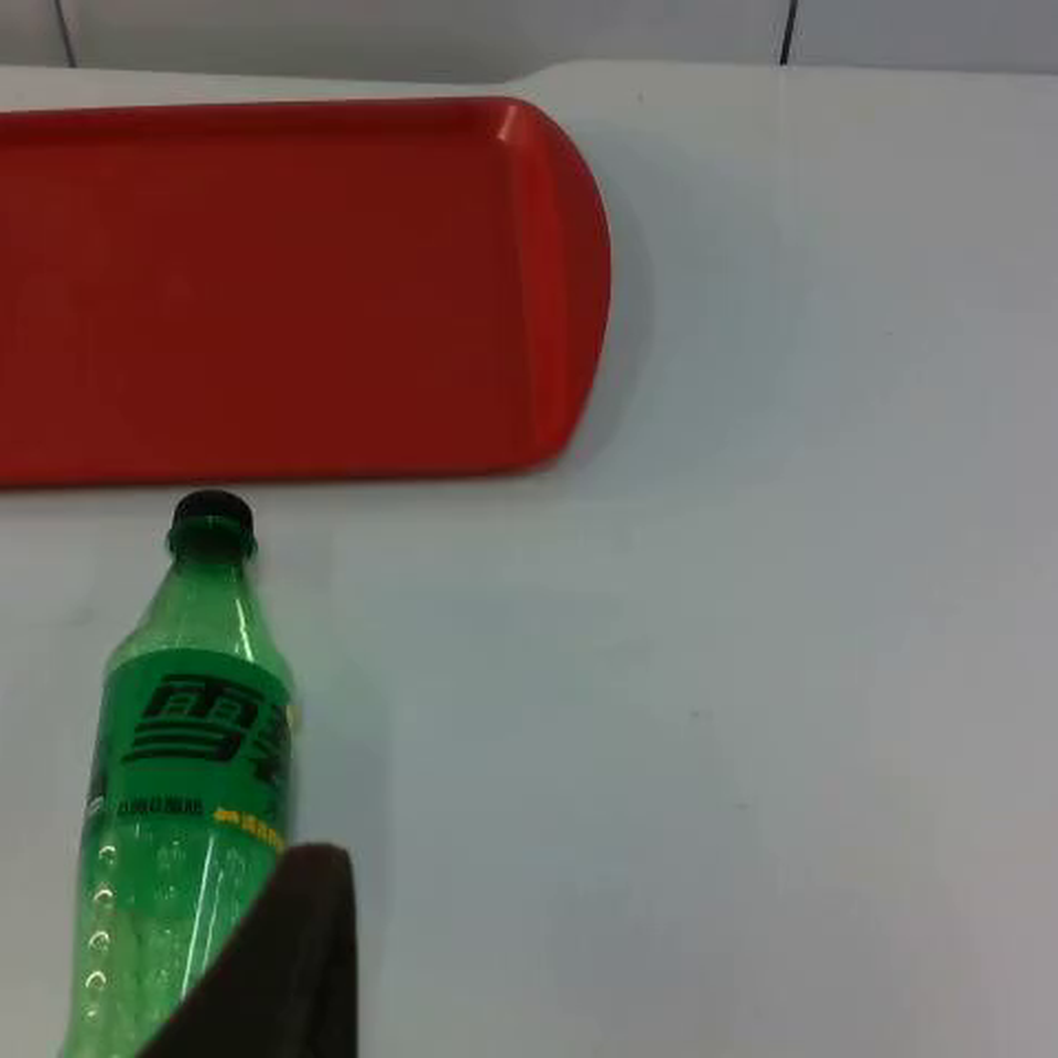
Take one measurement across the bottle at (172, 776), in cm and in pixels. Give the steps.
Physical size ~ 5.6 cm
Edges: (94, 769), (285, 787)
Size in pixels = sqrt((285 - 94)**2 + (787 - 769)**2) = 192 px
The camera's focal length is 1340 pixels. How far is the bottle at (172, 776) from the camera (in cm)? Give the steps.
Depth = focal length * physical size / size in pixels = 1340 * 5.6 / 192 = 39.1 cm
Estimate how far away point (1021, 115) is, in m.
0.684
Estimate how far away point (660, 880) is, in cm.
41.7
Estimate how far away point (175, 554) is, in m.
0.470
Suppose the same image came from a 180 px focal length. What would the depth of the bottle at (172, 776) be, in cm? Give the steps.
Depth = focal length * physical size / size in pixels = 180 * 5.6 / 192 = 5.2 cm
